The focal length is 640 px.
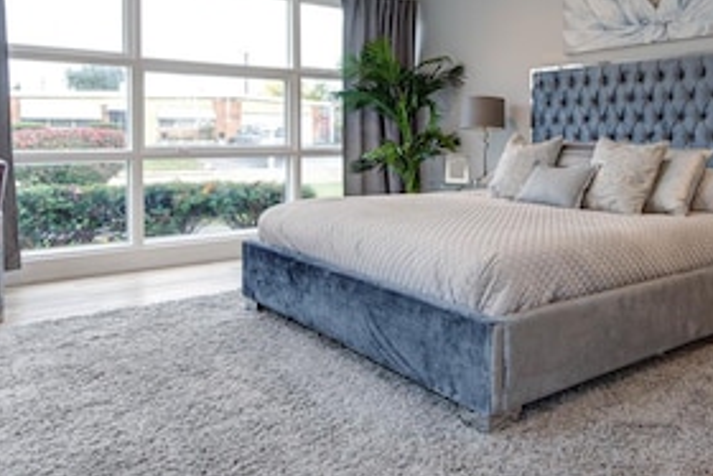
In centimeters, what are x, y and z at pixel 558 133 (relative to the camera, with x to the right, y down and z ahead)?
(157, -81, 470)

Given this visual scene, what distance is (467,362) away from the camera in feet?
7.51

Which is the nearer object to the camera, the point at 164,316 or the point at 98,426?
the point at 98,426

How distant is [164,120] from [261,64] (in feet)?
3.06

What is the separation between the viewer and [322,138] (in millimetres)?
6333

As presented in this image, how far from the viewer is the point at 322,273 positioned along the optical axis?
3194 mm

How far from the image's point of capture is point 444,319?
7.83 ft

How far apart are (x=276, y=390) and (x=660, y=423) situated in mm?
1495

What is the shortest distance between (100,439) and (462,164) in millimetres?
3853

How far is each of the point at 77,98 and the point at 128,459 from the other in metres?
3.73

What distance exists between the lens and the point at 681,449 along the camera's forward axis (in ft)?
6.48

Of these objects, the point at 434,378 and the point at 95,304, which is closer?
the point at 434,378

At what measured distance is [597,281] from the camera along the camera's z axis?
2428mm

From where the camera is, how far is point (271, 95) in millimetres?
6083

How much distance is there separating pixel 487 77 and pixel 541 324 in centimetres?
372

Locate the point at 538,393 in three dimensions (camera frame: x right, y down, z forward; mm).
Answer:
(665, 549, 2287)

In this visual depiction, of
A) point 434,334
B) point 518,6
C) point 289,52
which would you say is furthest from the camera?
point 289,52

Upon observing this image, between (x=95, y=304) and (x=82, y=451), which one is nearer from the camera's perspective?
(x=82, y=451)

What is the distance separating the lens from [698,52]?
3.63 m

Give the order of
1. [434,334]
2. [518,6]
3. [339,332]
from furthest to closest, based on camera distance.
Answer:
1. [518,6]
2. [339,332]
3. [434,334]

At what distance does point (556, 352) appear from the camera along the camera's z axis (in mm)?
2296

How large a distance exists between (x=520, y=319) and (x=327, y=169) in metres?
4.36

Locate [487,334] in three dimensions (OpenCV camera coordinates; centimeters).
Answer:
(46, 32, 220)
